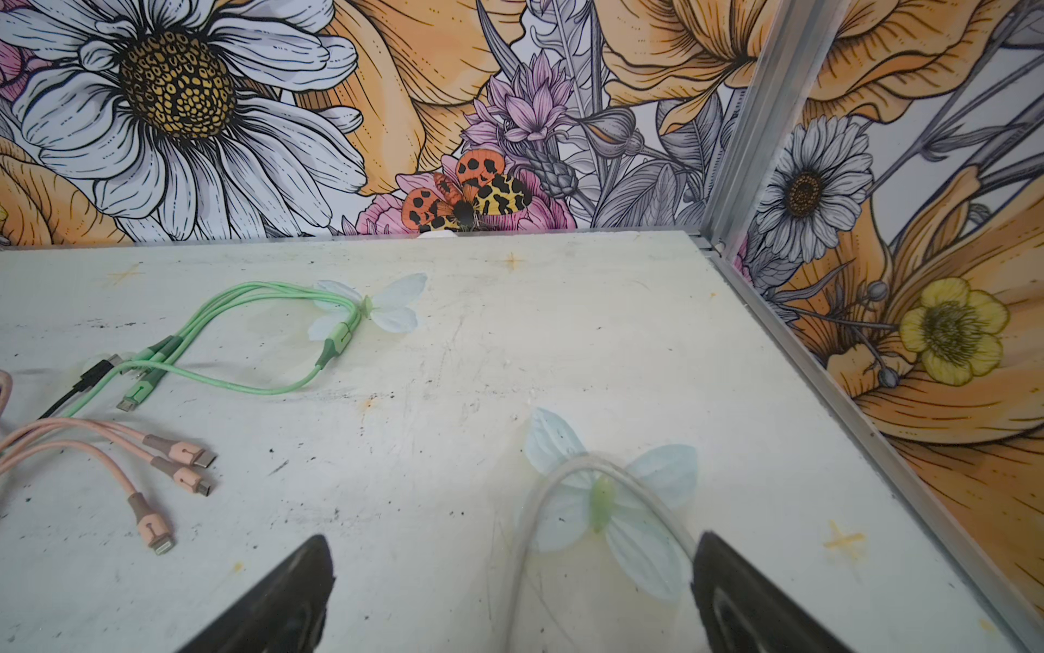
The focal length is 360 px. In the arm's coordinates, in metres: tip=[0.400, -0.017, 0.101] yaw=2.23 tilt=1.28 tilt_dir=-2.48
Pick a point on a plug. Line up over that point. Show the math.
Plug: pixel (154, 529)
Spot straight below the gripper: (510, 639)
Error right in the picture: about -0.184 m
Error up in the picture: about 0.042 m
Picture right, in the arm's axes = (cos(yaw), sin(yaw)) = (cos(2.23), sin(2.23)) = (-0.612, 0.790)
Picture up, in the arm's axes = (-sin(yaw), cos(yaw)) = (-0.790, -0.612)
Move = error right * picture right + error up * picture up = -0.184 * (-0.612, 0.790) + 0.042 * (-0.790, -0.612) = (0.079, -0.171) m
New position = tip + move = (0.400, -0.017) + (0.079, -0.171) = (0.479, -0.188) m
Length of the move = sqrt(0.079^2 + (-0.171)^2) = 0.188 m
Lined up to begin with (within 0.02 m)? 0.188 >= 0.02, so no
